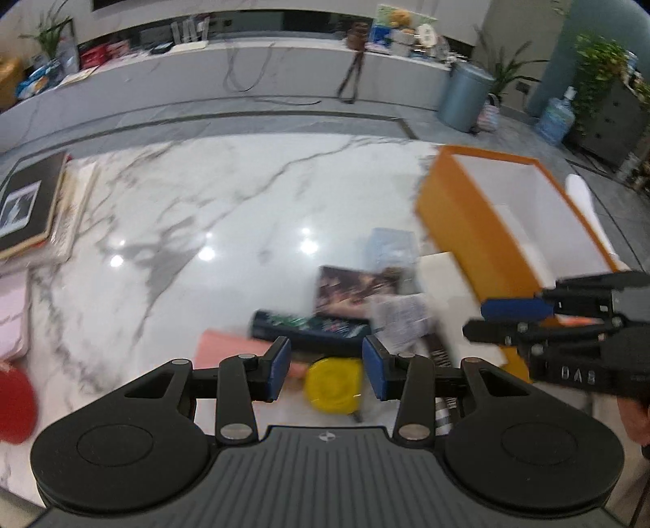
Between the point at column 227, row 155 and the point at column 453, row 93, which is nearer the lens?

point at column 227, row 155

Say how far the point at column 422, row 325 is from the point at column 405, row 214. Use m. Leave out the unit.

0.197

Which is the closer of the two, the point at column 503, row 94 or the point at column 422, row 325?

point at column 422, row 325

